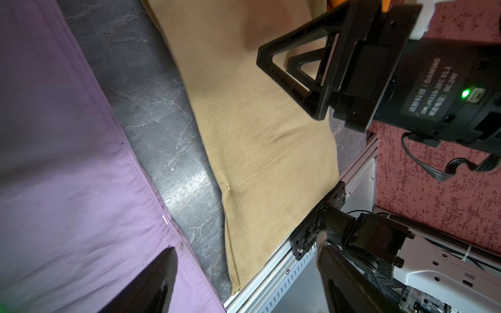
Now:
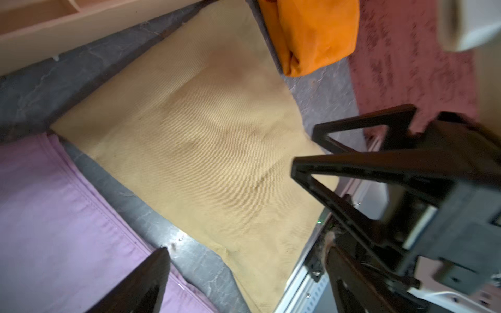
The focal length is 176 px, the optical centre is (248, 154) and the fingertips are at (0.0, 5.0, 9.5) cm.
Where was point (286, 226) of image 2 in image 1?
[286, 199]
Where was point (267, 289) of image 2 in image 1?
[251, 252]
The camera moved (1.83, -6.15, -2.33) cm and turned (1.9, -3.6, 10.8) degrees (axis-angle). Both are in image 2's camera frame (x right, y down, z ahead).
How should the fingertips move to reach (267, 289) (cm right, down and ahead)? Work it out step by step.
In image 1: (251, 252)
Lens distortion: small, but non-square pixels can throw off triangulation
Estimated depth ≈ 28.0 cm
Right of the camera ≈ 2.9 cm
Down from the camera ≈ 20.1 cm
From the fingertips = (right, down, depth) − fingertips = (2.9, 20.1, 28.0) − (0.0, 5.0, 9.5) = (2.9, 15.1, 18.5) cm
Between the fingers? no
